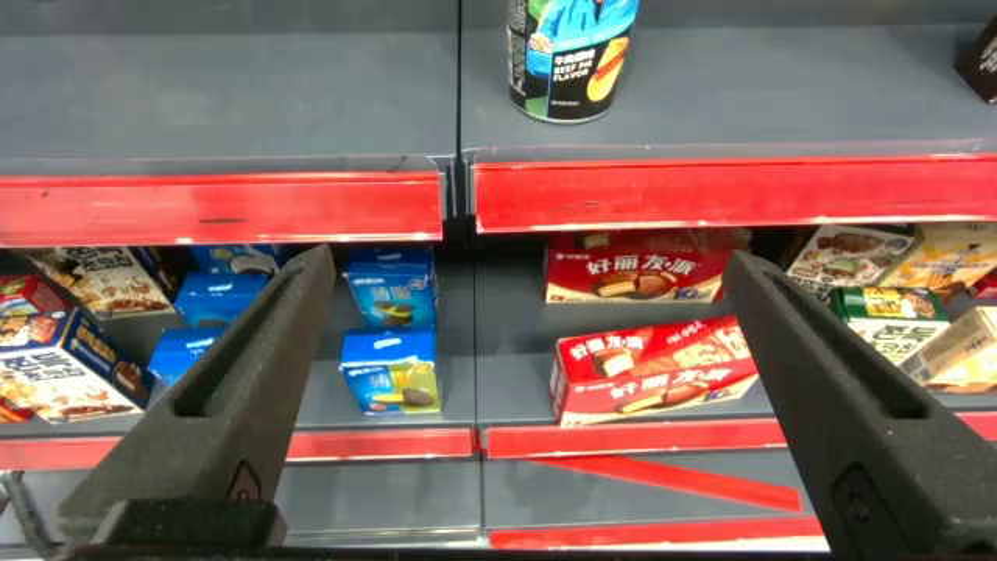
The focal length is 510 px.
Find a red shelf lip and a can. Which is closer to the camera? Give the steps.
Red shelf lip: pixel (801, 189), depth ≈ 30.0 cm
Can: pixel (569, 33), depth ≈ 27.1 cm
Comparison: 27.1 < 30.0
Answer: can
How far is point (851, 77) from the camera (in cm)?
34.2
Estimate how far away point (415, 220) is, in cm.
29.9
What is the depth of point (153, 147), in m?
0.290
